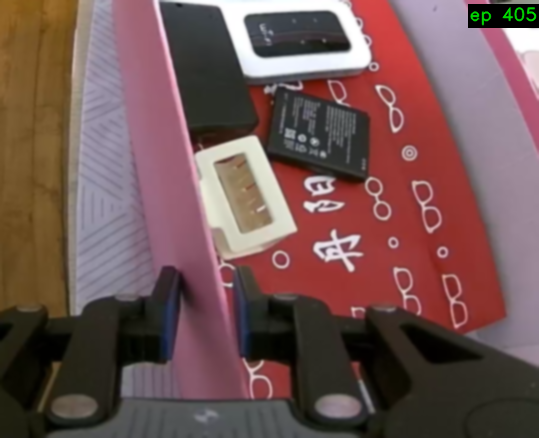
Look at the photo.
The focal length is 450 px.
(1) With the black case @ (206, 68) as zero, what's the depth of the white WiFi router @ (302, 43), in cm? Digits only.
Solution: 3.6
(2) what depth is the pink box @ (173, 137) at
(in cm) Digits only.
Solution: 14.4
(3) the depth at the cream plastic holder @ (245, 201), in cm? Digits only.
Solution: 22.1
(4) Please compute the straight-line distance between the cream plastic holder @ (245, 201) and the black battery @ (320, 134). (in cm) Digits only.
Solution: 7.0
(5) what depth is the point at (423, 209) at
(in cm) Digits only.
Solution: 26.9
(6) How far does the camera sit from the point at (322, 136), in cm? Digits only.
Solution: 26.0
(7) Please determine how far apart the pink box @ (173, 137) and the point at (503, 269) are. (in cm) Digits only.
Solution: 21.8
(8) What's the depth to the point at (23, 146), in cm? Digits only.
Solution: 86.7
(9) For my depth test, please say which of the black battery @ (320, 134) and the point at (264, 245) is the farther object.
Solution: black battery @ (320, 134)
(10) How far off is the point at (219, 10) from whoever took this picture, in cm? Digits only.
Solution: 25.7
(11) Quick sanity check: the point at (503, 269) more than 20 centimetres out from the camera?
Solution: yes
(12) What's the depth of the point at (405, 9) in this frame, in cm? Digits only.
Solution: 29.6
